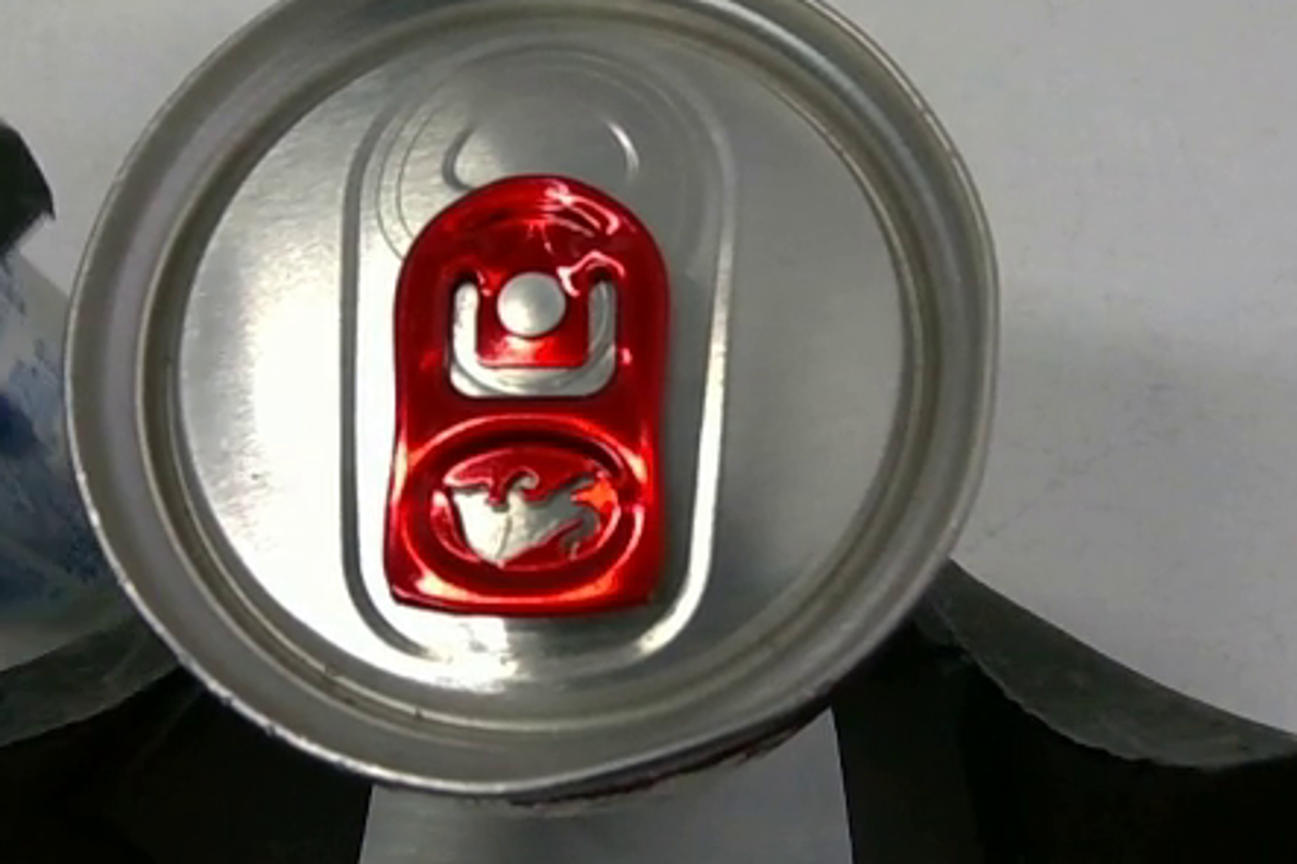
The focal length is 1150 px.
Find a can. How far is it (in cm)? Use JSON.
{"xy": [534, 306], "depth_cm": 8.1}
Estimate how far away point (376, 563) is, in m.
0.08
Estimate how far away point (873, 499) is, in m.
0.08
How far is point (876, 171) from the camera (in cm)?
8.6
